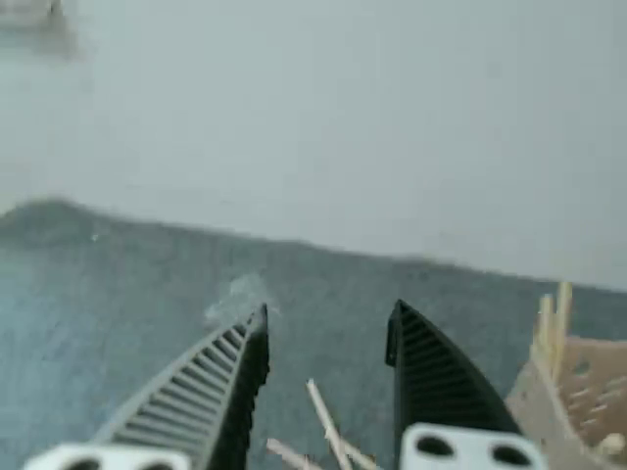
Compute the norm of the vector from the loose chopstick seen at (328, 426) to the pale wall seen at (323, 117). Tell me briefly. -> Estimated: 31.3 cm.
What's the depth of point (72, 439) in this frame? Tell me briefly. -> Maybe 32.2 cm.
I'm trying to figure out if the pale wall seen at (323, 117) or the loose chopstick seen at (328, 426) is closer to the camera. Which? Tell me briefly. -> It's the loose chopstick.
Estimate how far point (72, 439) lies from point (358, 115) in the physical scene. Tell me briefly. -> Somewhere around 38.8 cm.
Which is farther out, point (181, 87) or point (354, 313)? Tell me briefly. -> Farther: point (181, 87)
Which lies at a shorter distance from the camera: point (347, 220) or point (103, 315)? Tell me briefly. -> The nearer one is point (103, 315).
